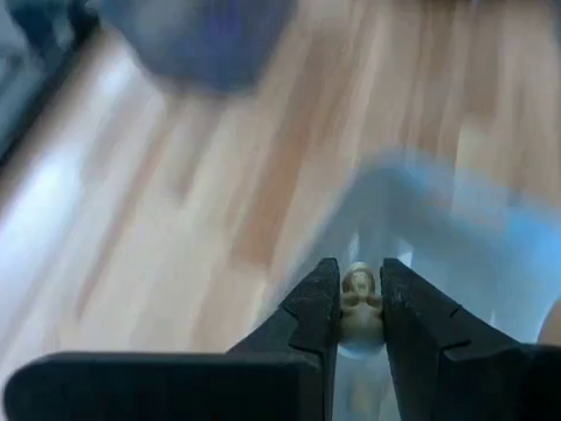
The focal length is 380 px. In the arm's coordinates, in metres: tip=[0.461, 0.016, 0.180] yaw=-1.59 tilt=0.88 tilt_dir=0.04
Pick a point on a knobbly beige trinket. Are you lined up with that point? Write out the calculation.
Knobbly beige trinket: pixel (359, 306)
Where the gripper would land, going straight down: (358, 371)
Error right in the picture ~ -0.001 m
Error up in the picture ~ -0.011 m (as if seen from straight overhead; perspective puts the point's pixel above the landing spot)
Picture right, in the arm's axes = (cos(yaw), sin(yaw)) = (cos(-1.59), sin(-1.59)) = (-0.019, -1.000)
Picture up, in the arm's axes = (-sin(yaw), cos(yaw)) = (1.000, -0.019)
Move = error right * picture right + error up * picture up = -0.001 * (-0.019, -1.000) + (-0.011) * (1.000, -0.019) = (-0.011, 0.001) m
New position = tip + move = (0.461, 0.016) + (-0.011, 0.001) = (0.450, 0.017) m
Distance to move = sqrt((-0.011)**2 + 0.001**2) = 0.011 m
Lined up (within 0.02 m)? 0.011 < 0.02, so yes
